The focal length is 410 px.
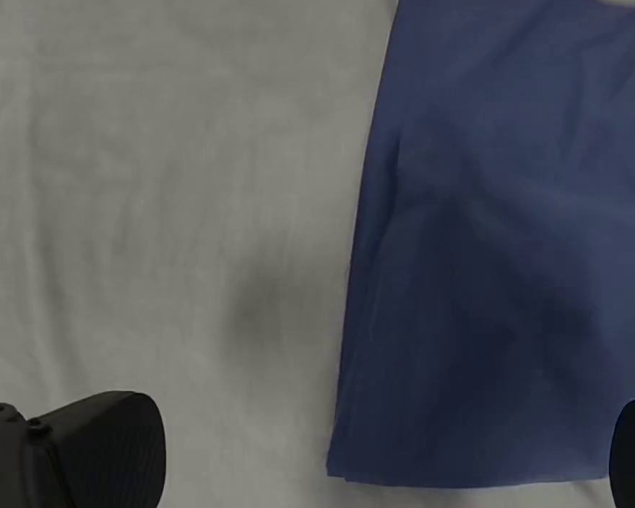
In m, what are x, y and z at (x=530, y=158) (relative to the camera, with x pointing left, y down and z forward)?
(-0.113, -0.050, 0.195)

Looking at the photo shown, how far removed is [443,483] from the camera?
0.151m

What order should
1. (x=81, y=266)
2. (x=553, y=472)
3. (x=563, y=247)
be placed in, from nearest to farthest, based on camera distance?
(x=553, y=472) → (x=563, y=247) → (x=81, y=266)

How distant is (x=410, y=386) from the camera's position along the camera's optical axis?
165 mm

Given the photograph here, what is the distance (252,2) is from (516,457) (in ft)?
1.096

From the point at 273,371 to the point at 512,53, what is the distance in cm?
23.3

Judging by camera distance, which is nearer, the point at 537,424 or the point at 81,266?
the point at 537,424

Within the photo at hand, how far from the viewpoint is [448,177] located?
0.196 metres

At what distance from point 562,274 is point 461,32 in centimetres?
16.9

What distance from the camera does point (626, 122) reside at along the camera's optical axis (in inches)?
7.64

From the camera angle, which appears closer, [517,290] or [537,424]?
[537,424]

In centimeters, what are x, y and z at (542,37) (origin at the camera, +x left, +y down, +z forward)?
(-14.9, -14.5, 22.1)

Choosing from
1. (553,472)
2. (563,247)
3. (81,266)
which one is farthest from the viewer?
(81,266)

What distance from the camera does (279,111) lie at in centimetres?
22.9

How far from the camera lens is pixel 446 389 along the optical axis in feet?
0.533

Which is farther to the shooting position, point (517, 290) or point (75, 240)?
point (75, 240)

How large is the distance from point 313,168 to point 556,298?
138 millimetres

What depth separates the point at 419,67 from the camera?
0.730 feet

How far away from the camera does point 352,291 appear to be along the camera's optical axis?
185 millimetres

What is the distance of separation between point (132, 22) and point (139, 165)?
15.6 centimetres

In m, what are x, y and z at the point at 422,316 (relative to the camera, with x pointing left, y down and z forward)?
(-0.045, 0.028, 0.174)

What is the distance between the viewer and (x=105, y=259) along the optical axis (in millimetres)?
212

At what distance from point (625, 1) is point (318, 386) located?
0.376 meters
